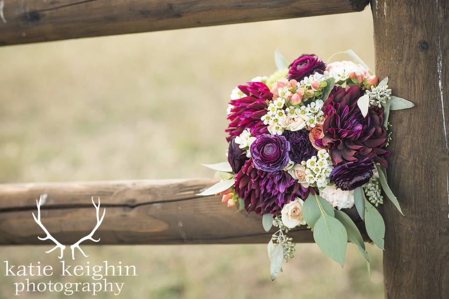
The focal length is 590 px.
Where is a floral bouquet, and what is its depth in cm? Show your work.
Pixel: (311, 153)
Opposite edges: (273, 278), (320, 59)
Size in pixels = √((320 - 273)² + (278 - 59)²) = 224 px
Actual size ≈ 30.0 cm
Depth = focal length · actual size / size in pixels = 590 · 30.0 / 224 = 79.0 cm
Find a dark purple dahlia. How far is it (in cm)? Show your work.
Pixel: (353, 129)
Opposite edges: (332, 89), (385, 166)
Size in pixels = √((385 - 332)² + (166 - 89)²) = 93 px
Actual size ≈ 12.1 cm
Depth = focal length · actual size / size in pixels = 590 · 12.1 / 93 = 76.8 cm
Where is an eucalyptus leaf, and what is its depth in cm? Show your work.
Pixel: (387, 189)
Opposite edges: (375, 165), (402, 215)
Size in pixels = √((402 - 375)² + (215 - 165)²) = 57 px
Actual size ≈ 7.5 cm
Depth = focal length · actual size / size in pixels = 590 · 7.5 / 57 = 77.6 cm
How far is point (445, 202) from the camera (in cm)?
78.2
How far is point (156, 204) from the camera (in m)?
0.945
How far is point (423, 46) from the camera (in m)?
0.761
